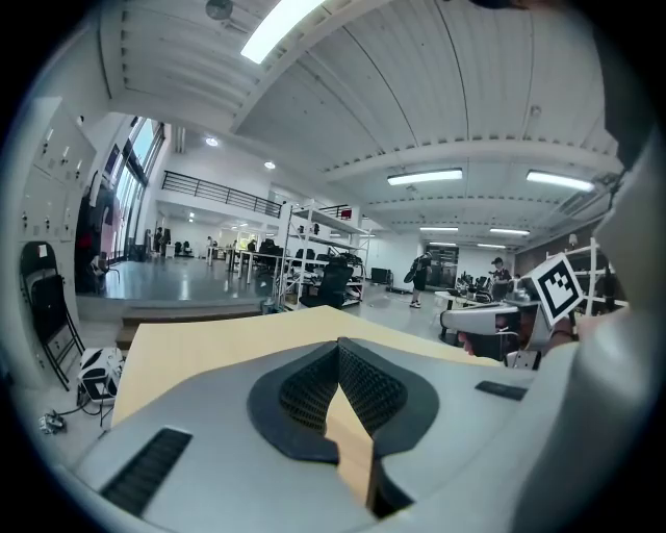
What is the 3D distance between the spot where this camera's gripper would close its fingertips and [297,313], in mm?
776

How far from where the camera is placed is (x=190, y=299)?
163.8 cm

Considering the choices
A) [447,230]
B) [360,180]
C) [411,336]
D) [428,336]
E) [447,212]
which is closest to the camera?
[411,336]

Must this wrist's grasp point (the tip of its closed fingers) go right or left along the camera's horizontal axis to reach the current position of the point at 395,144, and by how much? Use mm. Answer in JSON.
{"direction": "right", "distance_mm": 857}

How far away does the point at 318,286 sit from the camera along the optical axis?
246.0cm

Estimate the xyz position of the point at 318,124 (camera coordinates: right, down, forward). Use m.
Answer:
(-0.191, -1.822, 1.622)

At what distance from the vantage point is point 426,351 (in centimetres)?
54.7

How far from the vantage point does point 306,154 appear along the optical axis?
2306 mm

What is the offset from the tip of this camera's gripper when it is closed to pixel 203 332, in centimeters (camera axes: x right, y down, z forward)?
(-46.9, 18.5, 32.7)

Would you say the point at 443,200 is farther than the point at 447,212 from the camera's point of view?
No

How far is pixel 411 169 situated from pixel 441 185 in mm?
841

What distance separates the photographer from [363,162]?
2.299 m

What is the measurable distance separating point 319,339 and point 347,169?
2.801 m

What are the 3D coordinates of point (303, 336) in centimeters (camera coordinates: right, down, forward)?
(-12.3, 29.0, 59.8)

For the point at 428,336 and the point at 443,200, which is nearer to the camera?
the point at 428,336

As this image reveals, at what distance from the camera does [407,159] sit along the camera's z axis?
6.104 feet

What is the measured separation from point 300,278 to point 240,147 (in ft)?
7.014

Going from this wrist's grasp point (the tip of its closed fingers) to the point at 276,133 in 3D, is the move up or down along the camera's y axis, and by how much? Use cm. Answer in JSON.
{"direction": "up", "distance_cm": 195.2}

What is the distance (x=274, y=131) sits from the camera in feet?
5.767

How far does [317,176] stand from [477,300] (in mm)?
3330

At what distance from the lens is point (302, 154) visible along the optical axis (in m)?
2.317

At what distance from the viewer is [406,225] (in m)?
4.876

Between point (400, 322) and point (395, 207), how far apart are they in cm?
277.5

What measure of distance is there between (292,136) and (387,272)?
15.222 ft

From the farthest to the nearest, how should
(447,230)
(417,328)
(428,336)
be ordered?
(447,230) → (417,328) → (428,336)

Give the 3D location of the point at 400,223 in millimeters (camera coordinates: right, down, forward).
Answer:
(2228, -1416, 4952)

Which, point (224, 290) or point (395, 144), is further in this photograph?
point (224, 290)
